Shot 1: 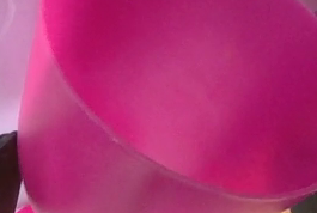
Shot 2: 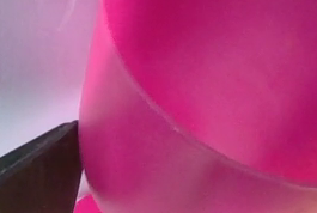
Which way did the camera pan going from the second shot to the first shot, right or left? right
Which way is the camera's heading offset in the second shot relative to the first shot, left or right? left
